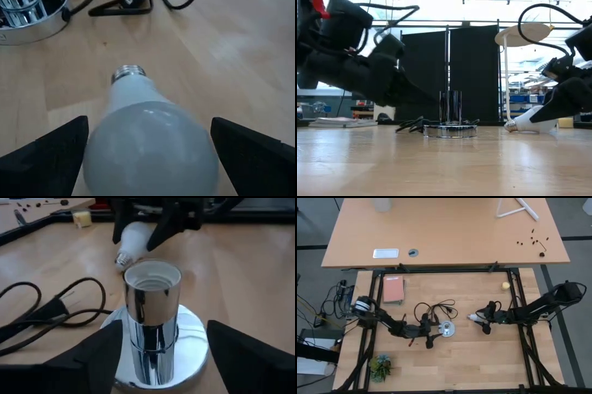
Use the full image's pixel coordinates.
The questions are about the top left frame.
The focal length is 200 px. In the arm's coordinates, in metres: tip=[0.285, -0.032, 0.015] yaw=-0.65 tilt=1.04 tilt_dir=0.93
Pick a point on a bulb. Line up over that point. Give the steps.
Bulb: at (147, 141)
Spot straight below the gripper: (150, 122)
Error right in the image ≈ -0.004 m
Error up in the image ≈ -0.019 m
Image right, in the arm's axes = (cos(yaw), sin(yaw)) = (cos(-0.65), sin(-0.65)) = (0.796, -0.605)
Image up, in the arm's axes = (-sin(yaw), cos(yaw)) = (0.605, 0.796)
Move = error right × image right + error up × image up = -0.004 × (0.796, -0.605) + (-0.019) × (0.605, 0.796) = (-0.015, -0.013) m
Target = tip + move = (0.285, -0.032) + (-0.015, -0.013) = (0.270, -0.045) m
Distance to move = √((-0.015)² + (-0.013)²) = 0.01985 m
Already lined up (within 0.02 m)? 0.01985 < 0.02, so yes
